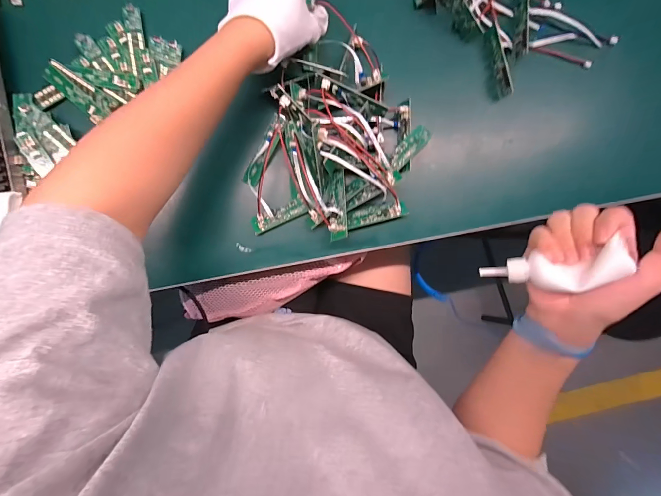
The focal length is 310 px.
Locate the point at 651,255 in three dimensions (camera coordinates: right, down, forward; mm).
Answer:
(236, 6, 230)

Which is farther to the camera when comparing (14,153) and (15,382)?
(14,153)

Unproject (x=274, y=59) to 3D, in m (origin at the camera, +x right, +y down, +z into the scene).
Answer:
(-0.052, -0.177, 0.294)

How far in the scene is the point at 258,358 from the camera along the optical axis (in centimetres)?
26.3

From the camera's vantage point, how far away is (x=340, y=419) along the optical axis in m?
0.250

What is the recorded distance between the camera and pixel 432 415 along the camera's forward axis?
26.2cm

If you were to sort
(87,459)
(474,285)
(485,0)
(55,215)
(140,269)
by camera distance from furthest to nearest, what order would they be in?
1. (474,285)
2. (485,0)
3. (140,269)
4. (55,215)
5. (87,459)

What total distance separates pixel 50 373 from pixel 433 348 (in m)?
0.614

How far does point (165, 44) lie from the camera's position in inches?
13.62

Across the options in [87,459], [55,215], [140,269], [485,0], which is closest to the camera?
[87,459]

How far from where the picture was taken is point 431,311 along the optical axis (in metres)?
0.643

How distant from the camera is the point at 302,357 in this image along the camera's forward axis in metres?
0.291

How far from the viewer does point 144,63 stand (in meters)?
0.341

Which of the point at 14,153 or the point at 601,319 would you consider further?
the point at 14,153

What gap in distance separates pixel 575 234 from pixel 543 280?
4.4cm

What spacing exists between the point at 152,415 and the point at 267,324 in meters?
0.224

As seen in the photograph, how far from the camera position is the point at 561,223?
0.857 ft

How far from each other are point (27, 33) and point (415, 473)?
0.585 meters

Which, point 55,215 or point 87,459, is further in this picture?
point 55,215

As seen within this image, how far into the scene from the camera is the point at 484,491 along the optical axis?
0.727 feet

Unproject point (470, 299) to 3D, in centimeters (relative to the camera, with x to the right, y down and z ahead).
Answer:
(26.3, 9.7, 58.8)

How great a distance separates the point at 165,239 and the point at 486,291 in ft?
1.711

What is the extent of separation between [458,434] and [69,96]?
1.676 ft
